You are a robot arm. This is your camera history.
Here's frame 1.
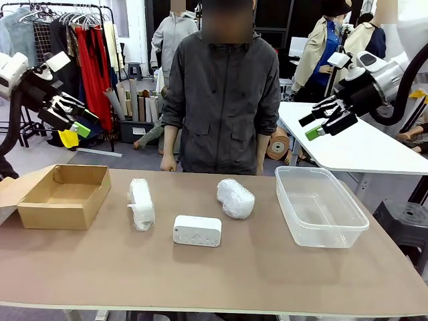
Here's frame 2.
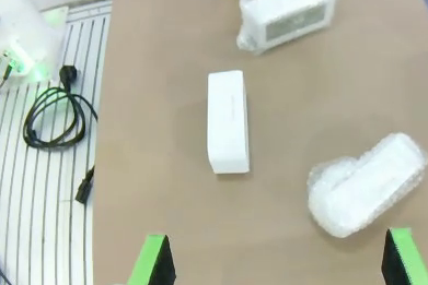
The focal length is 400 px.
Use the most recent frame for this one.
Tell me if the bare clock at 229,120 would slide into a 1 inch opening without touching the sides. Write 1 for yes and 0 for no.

0

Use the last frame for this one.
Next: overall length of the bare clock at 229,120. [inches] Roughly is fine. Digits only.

5

